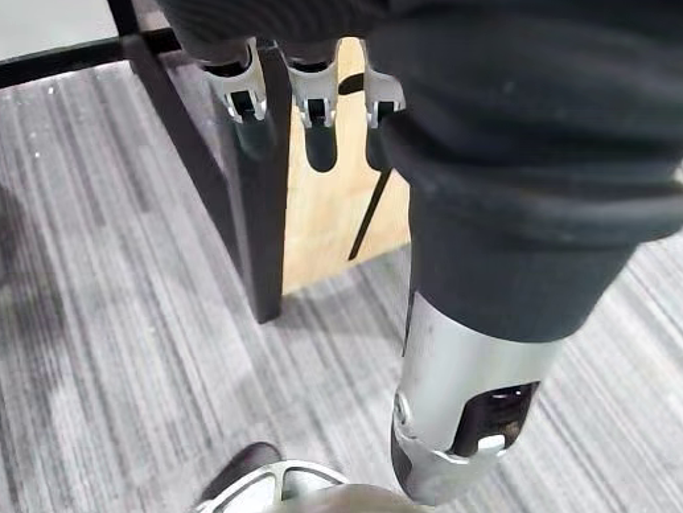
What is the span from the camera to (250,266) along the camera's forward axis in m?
0.482

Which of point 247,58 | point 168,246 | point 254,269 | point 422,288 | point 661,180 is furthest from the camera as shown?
point 168,246

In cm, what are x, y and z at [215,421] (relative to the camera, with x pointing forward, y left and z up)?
(56.0, 17.3, -22.8)

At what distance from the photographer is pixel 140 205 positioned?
0.693 m

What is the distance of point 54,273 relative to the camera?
2.055ft

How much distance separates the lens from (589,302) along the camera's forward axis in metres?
0.077

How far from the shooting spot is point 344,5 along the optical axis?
0.068 metres

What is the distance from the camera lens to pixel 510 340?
7.9 centimetres

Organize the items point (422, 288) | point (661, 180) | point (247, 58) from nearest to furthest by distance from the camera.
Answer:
point (661, 180) → point (422, 288) → point (247, 58)

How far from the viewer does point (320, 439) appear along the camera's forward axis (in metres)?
0.564

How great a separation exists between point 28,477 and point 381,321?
503mm

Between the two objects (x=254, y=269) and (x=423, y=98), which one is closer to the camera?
(x=423, y=98)

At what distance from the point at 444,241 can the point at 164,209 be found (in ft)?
2.306

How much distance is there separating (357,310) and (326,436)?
196mm

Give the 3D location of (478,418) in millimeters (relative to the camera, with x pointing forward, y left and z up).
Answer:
(95, -34, -39)

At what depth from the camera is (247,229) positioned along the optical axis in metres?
0.404

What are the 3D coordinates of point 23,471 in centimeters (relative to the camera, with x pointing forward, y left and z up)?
(51.0, 39.4, -26.7)

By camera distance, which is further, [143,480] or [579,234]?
[143,480]

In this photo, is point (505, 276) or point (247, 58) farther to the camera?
point (247, 58)

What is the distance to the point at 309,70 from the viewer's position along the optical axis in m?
0.145

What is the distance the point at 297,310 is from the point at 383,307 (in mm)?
142

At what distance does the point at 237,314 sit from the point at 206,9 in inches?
23.11

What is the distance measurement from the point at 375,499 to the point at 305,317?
442 mm
